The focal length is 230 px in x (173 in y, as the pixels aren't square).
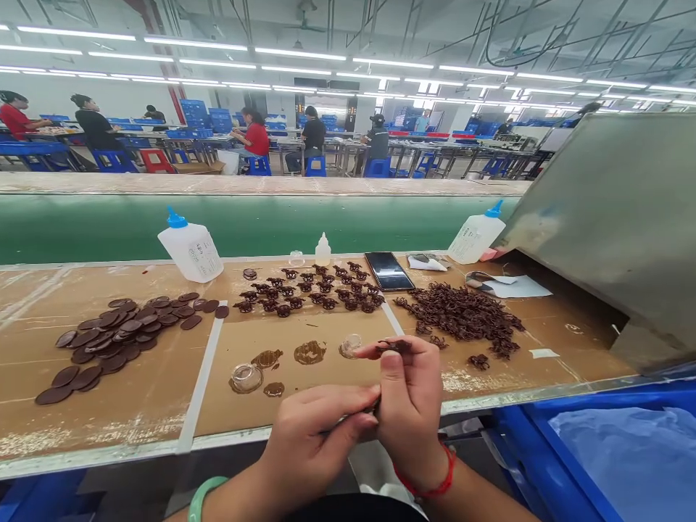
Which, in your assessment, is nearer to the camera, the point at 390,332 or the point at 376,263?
the point at 390,332

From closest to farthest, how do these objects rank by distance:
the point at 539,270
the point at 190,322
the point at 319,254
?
the point at 190,322 → the point at 319,254 → the point at 539,270

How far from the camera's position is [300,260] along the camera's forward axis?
1.803 feet

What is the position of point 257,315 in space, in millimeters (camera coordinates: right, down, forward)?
(-165, 130, 403)

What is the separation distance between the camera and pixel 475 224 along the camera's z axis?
0.551 meters

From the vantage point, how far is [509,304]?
502mm

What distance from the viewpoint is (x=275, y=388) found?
11.65 inches

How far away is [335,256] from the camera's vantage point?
1.936ft

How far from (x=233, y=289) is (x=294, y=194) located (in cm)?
75.1

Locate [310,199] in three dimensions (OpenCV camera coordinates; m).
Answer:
(-0.162, -0.348, 0.974)

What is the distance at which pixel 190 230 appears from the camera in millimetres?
384

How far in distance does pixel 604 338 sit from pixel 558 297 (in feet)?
0.400

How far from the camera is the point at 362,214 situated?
35.50 inches

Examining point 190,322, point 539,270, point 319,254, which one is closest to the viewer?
point 190,322

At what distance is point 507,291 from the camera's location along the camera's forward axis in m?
0.537

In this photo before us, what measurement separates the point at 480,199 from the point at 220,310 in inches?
52.50

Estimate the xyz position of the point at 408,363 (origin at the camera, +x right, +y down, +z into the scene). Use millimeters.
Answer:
(55, 126, 219)

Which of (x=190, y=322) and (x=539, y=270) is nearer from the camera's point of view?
(x=190, y=322)

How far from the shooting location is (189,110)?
195.50 inches

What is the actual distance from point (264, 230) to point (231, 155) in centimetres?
333.4

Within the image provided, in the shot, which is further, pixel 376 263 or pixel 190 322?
pixel 376 263

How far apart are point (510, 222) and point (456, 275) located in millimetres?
225

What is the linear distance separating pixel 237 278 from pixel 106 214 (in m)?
0.839
